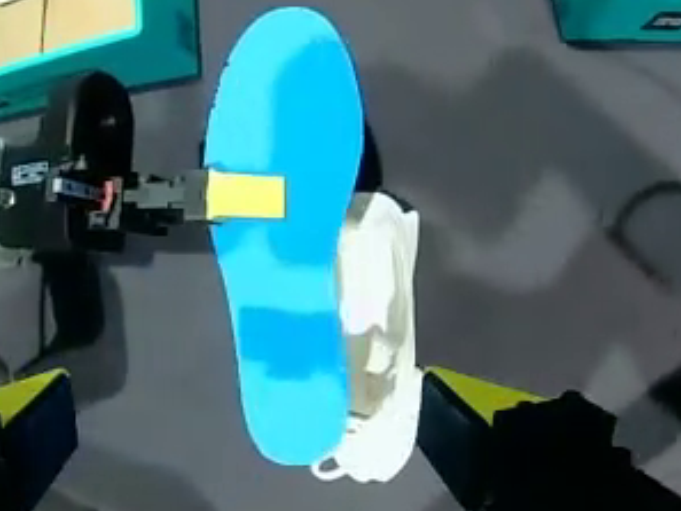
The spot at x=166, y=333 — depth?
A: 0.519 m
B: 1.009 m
A
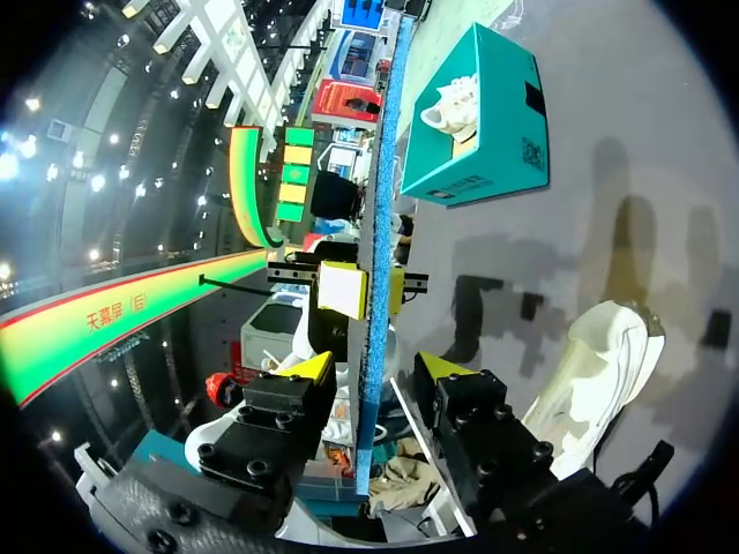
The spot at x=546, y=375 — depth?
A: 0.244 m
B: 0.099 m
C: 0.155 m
A
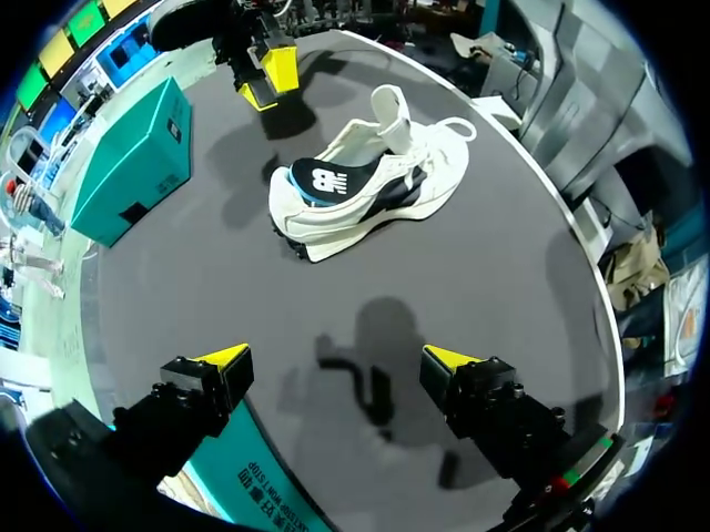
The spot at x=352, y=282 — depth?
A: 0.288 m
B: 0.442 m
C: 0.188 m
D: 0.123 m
A
